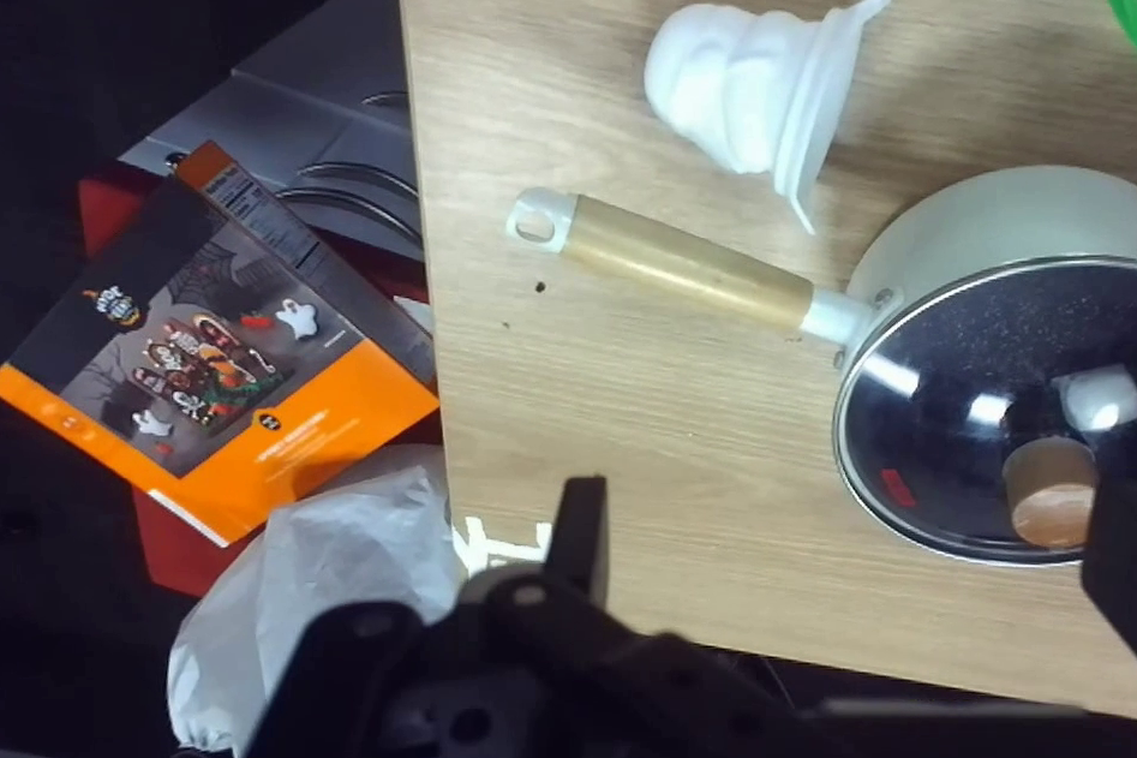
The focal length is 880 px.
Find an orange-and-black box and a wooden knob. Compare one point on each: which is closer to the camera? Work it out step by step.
Orange-and-black box: at (222, 363), depth ≈ 71.9 cm
Wooden knob: at (1049, 469), depth ≈ 33.2 cm
Compare the depths: 33.2 < 71.9
Closer to the camera: wooden knob
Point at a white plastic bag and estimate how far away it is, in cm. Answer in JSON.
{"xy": [355, 547], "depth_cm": 75.3}
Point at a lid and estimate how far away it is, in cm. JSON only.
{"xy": [1087, 351], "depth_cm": 33.9}
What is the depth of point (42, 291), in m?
1.50
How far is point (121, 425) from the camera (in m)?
0.79
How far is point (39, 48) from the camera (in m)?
1.23
